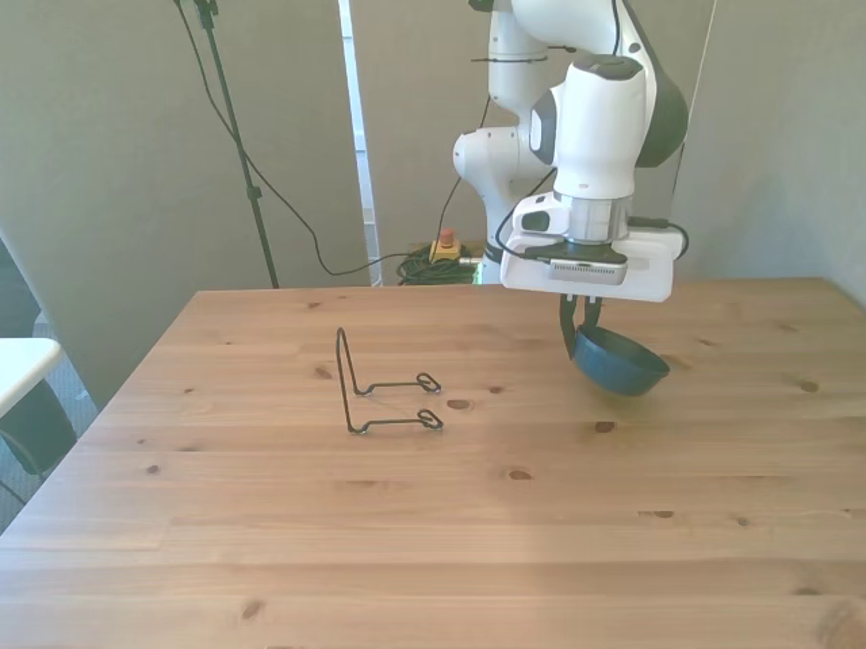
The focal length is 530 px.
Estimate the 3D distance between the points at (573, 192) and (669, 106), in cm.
16.0
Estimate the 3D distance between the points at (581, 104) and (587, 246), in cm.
15.0
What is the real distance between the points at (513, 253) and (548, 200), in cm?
7.2
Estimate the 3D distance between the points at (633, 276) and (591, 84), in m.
0.21
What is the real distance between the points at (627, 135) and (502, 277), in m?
0.21
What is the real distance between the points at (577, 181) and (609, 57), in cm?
12.5
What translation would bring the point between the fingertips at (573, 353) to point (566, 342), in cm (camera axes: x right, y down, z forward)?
-1.3, -1.5, -1.7
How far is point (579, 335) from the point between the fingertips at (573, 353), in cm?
3.6
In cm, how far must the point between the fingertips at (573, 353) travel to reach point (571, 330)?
4.2
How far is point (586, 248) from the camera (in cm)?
59.1
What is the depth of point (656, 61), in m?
0.64
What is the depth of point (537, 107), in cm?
60.3
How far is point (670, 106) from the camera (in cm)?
59.3
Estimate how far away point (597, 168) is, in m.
0.54
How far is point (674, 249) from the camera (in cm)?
59.2
